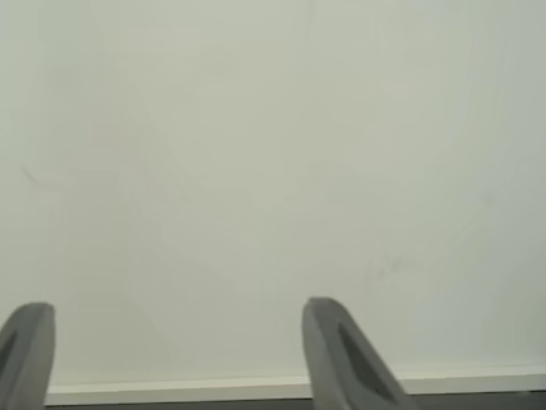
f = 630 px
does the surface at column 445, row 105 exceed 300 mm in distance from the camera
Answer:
Yes
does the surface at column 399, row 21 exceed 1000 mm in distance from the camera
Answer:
No
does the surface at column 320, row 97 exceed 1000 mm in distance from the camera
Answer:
No
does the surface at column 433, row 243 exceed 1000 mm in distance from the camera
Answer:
No
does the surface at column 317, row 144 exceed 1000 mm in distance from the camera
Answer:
No
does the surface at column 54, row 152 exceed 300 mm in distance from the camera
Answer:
Yes
